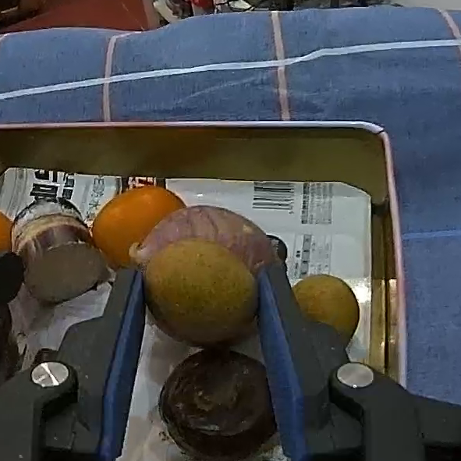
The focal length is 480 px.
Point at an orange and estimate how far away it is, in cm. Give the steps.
Pixel: (132, 211)
Edge pixels: (101, 251), (162, 187)
Size in pixels = √((162 - 101)² + (251 - 187)²) = 88 px
True size ≈ 3.5 cm
Depth = focal length × true size / size in pixels = 480 × 3.5 / 88 = 19.1 cm
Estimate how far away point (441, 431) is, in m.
0.063
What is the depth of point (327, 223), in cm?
19.6
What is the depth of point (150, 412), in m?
0.145
